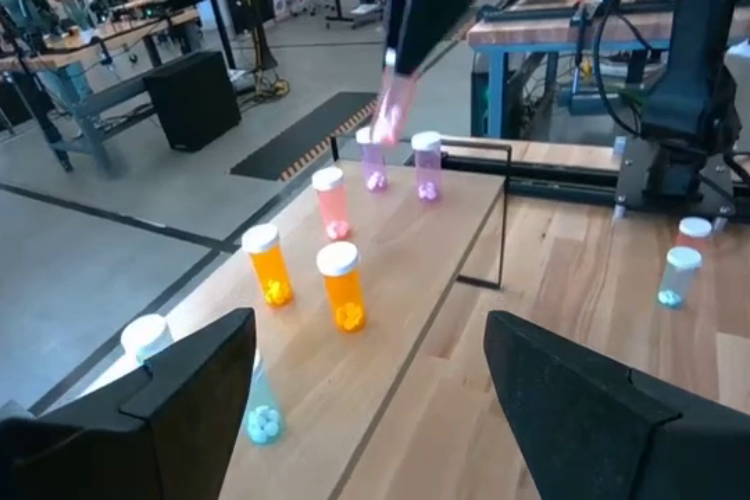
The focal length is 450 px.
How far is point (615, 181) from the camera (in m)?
0.64
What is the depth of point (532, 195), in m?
0.67
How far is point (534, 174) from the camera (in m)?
0.70
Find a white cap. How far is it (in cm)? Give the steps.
Pixel: (338, 256)
Edges: (317, 259), (359, 259)
Size in the image = 359 − 317 = 42 px
Physical size ≈ 2.7 cm
Distance from the camera = focal length × physical size / size in the image = 450 × 2.7 / 42 = 28.9 cm
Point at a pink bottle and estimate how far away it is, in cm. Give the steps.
Pixel: (427, 139)
Edges: (426, 132), (426, 200)
Size in the image = 200 − 132 = 68 px
Physical size ≈ 6.5 cm
Distance from the camera = focal length × physical size / size in the image = 450 × 6.5 / 68 = 43.0 cm
